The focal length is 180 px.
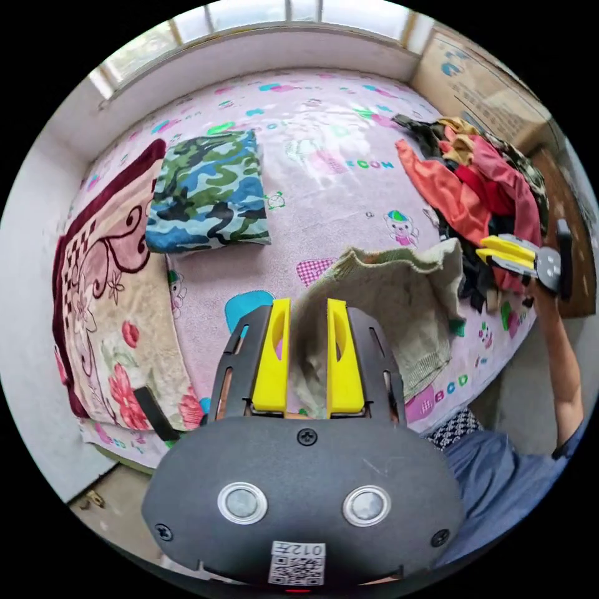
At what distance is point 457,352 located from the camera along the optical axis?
48.2 cm

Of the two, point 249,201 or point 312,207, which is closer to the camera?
point 249,201

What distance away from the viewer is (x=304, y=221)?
50.4cm

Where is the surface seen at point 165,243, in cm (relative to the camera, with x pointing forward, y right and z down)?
(38.8, -38.3, -16.9)

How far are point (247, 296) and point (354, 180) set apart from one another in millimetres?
544

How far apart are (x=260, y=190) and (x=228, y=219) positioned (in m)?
0.114

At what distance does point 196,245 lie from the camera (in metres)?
0.403

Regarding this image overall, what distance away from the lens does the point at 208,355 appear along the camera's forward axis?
0.461 metres

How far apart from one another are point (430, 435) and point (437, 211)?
839 millimetres

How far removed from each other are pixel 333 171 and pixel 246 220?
39.0 cm

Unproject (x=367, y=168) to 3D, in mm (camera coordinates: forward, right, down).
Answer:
(527, 251, -516)

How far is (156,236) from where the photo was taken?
0.381m

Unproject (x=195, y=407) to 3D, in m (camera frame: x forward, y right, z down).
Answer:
(0.408, -0.313, 0.304)

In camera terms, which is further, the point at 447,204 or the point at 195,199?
the point at 447,204

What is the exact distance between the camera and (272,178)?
0.516 m

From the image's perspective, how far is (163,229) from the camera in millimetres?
387

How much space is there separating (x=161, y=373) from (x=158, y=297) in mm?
234

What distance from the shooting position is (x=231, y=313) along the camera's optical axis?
47.3cm

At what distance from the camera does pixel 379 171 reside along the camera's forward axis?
1.729 feet

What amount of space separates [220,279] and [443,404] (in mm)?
874
